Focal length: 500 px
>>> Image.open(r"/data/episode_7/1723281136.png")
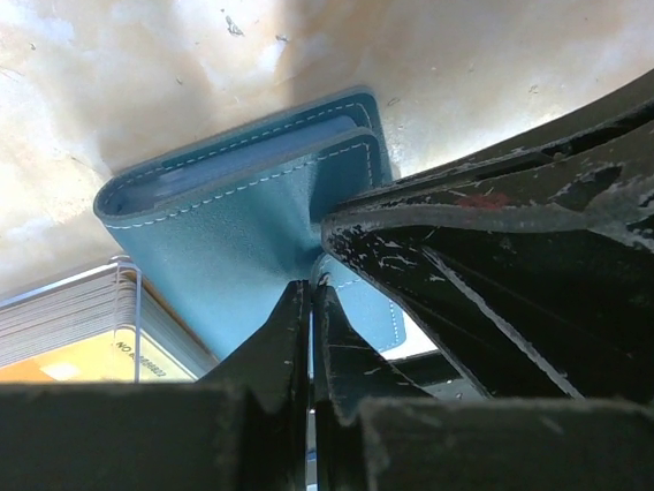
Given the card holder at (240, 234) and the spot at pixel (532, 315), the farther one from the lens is the card holder at (240, 234).
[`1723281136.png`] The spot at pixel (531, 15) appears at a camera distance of twelve centimetres.
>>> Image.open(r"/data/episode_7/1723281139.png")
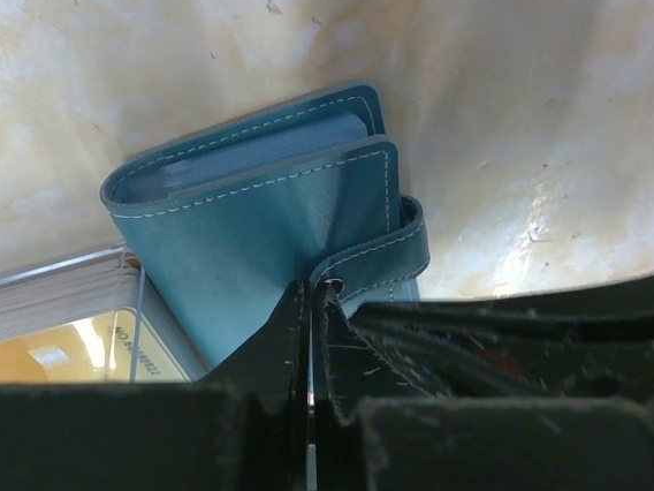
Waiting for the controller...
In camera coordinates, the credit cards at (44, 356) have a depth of fourteen centimetres.
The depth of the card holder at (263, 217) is thirteen centimetres.
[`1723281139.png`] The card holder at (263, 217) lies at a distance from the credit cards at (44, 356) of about eight centimetres.
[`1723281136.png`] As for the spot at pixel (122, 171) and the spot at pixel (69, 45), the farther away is the spot at pixel (122, 171).
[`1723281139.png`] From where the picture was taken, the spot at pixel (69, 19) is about eleven centimetres away.
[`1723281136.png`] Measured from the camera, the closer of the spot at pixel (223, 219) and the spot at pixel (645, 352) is the spot at pixel (645, 352).
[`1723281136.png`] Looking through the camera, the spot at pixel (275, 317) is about eleven centimetres away.
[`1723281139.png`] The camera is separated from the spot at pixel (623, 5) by thirteen centimetres.
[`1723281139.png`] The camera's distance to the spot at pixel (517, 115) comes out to fifteen centimetres.
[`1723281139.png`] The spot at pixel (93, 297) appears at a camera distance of fourteen centimetres.
